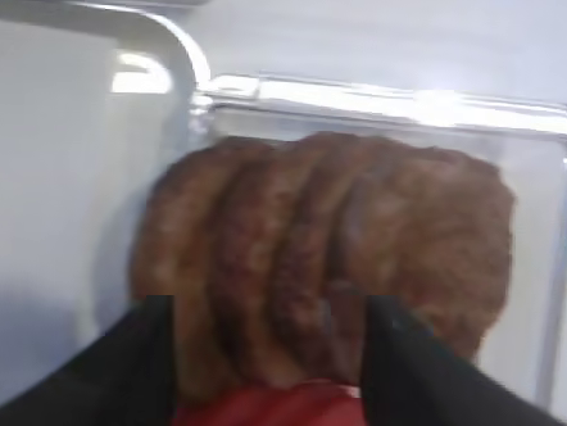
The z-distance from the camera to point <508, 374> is 27 cm.
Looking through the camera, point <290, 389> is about 21 cm away.
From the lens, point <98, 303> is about 25 cm away.
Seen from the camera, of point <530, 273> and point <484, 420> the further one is point <530, 273>.
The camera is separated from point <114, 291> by 25 cm.
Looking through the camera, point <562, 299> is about 27 cm away.
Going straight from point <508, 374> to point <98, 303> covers 17 cm.
